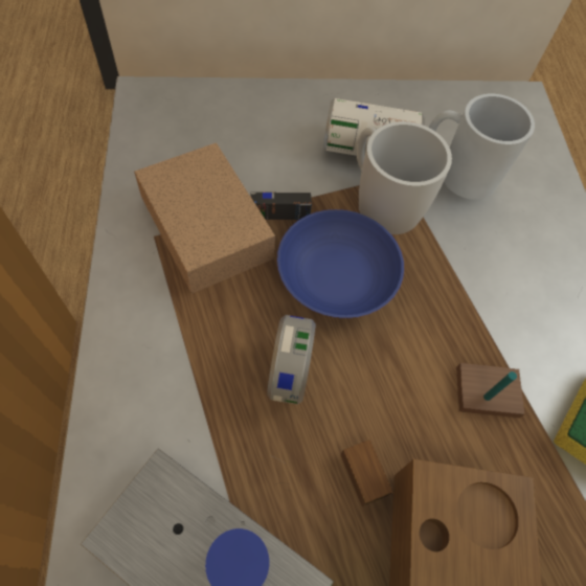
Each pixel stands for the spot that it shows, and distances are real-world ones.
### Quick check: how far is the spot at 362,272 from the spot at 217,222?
18 cm

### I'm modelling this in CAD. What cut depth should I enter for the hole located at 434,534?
2 cm

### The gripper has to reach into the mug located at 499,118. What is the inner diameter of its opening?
7 cm

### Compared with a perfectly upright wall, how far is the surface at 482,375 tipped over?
90 deg

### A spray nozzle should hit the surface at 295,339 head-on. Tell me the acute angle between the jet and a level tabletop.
86 deg

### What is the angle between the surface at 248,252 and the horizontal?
89 deg

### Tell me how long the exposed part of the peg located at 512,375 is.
6 cm

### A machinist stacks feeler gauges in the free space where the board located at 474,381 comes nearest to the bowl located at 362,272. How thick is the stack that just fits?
10 cm

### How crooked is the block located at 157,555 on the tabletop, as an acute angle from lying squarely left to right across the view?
34 deg

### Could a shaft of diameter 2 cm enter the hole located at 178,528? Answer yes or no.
No

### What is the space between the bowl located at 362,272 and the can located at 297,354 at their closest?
2 cm

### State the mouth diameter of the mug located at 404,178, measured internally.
9 cm

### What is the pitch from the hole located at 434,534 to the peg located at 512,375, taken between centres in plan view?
17 cm

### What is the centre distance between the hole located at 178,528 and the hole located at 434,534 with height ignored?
21 cm

